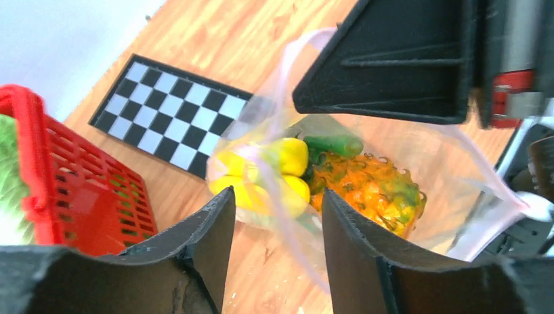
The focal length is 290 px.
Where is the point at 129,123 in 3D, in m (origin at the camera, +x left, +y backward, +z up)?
(0.259, -0.516, 0.059)

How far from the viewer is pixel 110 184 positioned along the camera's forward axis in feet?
1.300

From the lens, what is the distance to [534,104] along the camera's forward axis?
0.088 meters

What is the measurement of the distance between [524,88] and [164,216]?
49.3cm

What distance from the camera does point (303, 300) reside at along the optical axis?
1.327 feet

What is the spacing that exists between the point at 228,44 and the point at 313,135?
0.386m

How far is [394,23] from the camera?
0.361 ft

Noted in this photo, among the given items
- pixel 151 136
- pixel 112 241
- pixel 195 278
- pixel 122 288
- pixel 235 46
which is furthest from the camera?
pixel 235 46

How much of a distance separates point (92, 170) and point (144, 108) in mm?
176

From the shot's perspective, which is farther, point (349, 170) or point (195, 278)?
point (349, 170)

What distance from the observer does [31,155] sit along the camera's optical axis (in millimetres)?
271

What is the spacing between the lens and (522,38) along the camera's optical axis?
8.3 centimetres

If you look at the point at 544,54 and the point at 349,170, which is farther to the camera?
the point at 349,170

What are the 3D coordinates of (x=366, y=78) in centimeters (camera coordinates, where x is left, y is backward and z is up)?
(-3.9, -12.6, 3.4)

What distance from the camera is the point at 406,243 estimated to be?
0.082m

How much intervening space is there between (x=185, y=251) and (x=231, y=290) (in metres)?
0.397

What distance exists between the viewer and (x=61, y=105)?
1.970 ft

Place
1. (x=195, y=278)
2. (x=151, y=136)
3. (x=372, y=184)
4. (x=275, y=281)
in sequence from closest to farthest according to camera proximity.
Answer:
1. (x=195, y=278)
2. (x=372, y=184)
3. (x=275, y=281)
4. (x=151, y=136)

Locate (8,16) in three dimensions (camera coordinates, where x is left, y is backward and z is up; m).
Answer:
(0.427, -0.471, 0.223)

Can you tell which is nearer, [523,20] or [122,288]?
[122,288]

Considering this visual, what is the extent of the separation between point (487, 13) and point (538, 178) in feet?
1.016

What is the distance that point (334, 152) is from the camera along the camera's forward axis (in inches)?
10.42

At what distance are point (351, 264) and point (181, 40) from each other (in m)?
0.622
